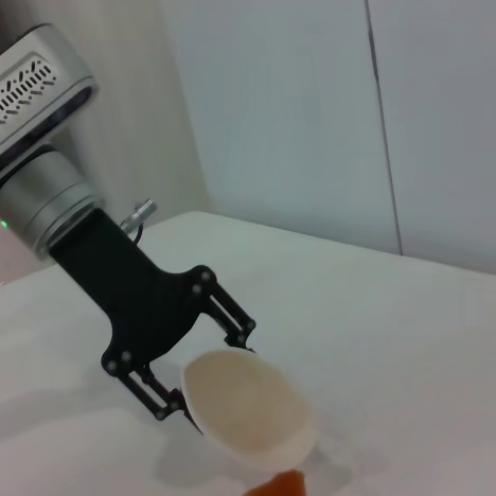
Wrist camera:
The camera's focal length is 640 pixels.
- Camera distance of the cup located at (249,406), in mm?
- 373 mm.
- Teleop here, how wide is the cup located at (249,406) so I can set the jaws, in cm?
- 5.8 cm.
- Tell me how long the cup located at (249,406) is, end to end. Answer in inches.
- 3.3 in.
